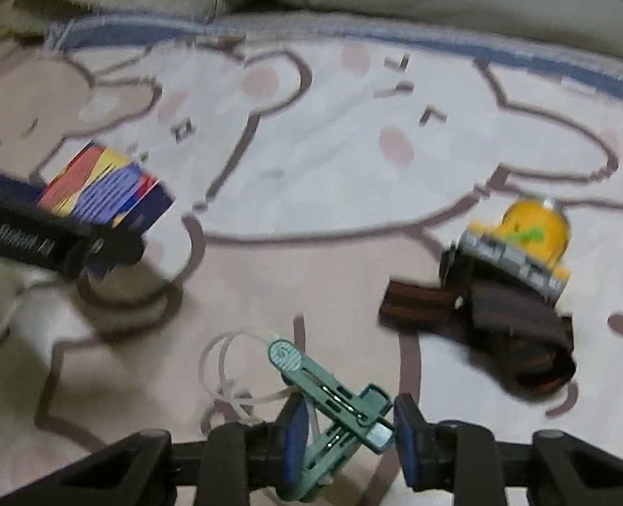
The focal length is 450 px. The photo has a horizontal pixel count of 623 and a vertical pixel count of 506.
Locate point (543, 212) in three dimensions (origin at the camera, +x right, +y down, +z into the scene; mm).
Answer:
(151, -29, 271)

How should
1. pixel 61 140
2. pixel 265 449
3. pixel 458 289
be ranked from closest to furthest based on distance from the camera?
pixel 265 449, pixel 458 289, pixel 61 140

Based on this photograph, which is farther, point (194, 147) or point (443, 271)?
point (194, 147)

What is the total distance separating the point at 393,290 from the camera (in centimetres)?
26.0

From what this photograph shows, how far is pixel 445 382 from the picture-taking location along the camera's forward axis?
243 millimetres

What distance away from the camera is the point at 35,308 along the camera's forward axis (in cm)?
31.6

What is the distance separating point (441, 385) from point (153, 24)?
0.628m

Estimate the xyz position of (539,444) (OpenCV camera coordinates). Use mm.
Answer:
(46, 39, 79)

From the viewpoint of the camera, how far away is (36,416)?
25.5 centimetres

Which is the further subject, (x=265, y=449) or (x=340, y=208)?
(x=340, y=208)

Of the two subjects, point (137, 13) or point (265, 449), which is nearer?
point (265, 449)

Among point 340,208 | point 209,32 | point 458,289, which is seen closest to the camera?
point 458,289

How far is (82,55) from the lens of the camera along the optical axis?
0.586 meters

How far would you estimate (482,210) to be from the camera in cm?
32.7

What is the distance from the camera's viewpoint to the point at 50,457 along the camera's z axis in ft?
0.766

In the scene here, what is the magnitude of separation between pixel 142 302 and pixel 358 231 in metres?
0.162

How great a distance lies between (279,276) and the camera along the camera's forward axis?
30.7 centimetres

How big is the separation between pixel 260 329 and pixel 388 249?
0.341 feet

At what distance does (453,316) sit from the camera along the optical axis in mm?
269

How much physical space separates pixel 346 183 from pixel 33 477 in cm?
31.2

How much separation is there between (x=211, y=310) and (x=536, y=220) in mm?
220

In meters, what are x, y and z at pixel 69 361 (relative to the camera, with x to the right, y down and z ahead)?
(-0.172, 0.072, 0.281)

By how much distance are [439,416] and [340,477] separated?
6.4 cm
